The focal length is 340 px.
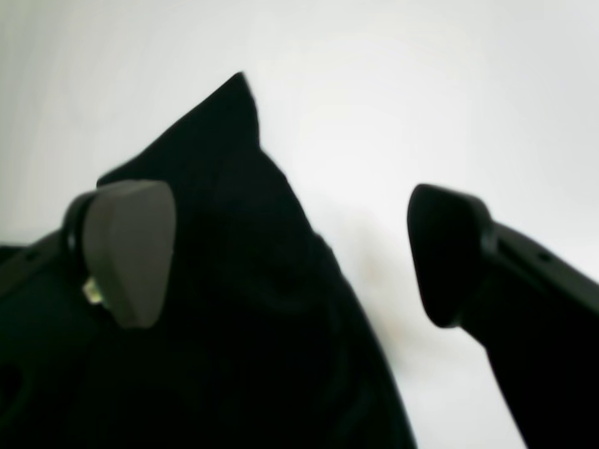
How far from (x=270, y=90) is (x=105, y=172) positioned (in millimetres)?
179

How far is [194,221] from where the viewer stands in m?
0.259

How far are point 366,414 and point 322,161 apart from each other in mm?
155

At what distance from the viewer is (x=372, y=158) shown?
21.4 cm

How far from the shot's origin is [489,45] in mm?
196

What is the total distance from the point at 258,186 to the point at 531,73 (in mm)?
171

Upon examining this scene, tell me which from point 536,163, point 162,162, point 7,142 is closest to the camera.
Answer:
point 536,163

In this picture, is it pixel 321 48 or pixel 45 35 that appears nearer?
pixel 321 48

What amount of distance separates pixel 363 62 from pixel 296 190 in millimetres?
94

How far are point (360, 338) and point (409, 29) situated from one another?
19.1 centimetres

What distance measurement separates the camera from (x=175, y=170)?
0.905ft

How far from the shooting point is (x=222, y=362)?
0.629 ft

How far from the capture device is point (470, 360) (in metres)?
0.182

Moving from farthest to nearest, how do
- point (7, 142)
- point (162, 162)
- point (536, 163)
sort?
point (7, 142), point (162, 162), point (536, 163)

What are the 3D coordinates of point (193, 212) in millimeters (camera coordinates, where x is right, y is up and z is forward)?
(-82, 9, 261)

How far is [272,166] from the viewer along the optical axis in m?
0.240

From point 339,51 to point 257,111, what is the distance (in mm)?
70

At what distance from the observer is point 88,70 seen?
341mm

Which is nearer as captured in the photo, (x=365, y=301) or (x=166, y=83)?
(x=365, y=301)

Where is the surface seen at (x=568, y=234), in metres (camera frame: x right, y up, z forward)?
(0.131, -0.005, 0.171)

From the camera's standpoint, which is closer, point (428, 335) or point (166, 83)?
point (428, 335)

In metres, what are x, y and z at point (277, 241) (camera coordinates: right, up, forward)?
(-0.015, -0.011, 0.230)

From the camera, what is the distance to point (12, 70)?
1.326ft
